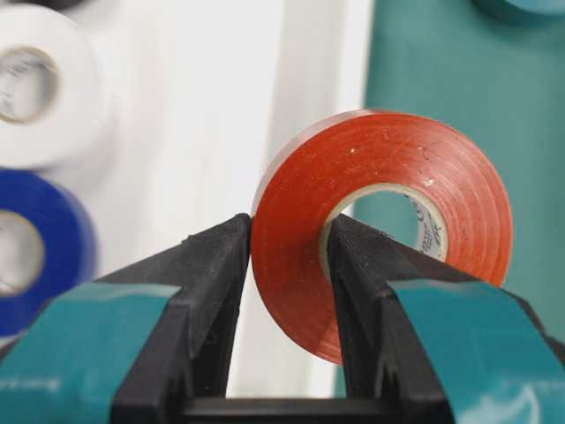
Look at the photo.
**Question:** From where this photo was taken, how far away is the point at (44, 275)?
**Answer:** ~0.250 m

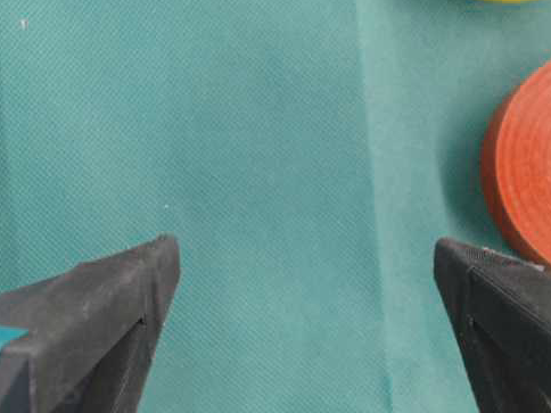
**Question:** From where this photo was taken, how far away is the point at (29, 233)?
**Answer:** ~0.231 m

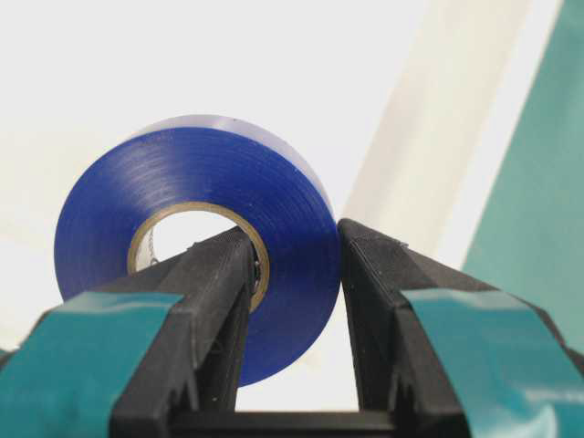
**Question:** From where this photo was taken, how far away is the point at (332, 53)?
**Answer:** ~0.242 m

